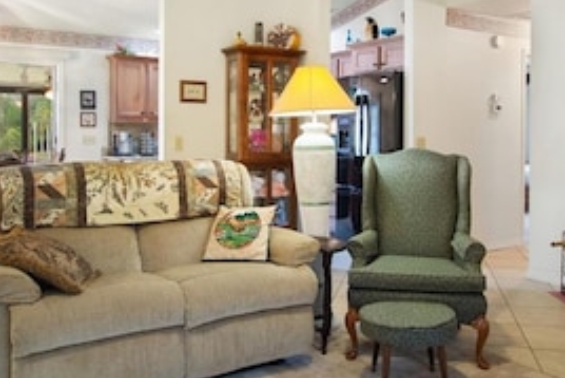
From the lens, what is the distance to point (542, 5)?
4.17 meters

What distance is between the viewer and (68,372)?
245 centimetres

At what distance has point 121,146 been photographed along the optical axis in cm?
794

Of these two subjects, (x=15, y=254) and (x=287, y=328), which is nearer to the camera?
(x=15, y=254)

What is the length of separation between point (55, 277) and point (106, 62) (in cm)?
602

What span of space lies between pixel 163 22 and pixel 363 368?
270 cm

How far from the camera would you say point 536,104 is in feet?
14.2

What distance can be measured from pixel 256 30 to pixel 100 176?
1862 mm

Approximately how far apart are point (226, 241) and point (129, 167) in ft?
2.24

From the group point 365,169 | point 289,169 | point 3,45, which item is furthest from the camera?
point 3,45

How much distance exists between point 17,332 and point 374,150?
375 cm

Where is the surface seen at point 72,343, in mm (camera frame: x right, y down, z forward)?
(-860, 621, 2433)

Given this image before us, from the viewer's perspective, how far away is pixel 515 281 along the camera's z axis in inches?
178

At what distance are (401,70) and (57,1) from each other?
13.1 feet

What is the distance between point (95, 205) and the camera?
303cm

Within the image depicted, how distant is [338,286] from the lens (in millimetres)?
4489

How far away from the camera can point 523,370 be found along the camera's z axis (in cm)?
290

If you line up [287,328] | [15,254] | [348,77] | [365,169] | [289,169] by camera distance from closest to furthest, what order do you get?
1. [15,254]
2. [287,328]
3. [365,169]
4. [289,169]
5. [348,77]

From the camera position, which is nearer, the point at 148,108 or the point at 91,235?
the point at 91,235

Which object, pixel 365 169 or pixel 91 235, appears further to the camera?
pixel 365 169

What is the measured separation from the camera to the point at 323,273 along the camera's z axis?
3.21 m

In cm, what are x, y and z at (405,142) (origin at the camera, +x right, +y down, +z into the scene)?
(107, -42, 470)

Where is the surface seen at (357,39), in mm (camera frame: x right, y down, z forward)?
(934, -1866, 6680)
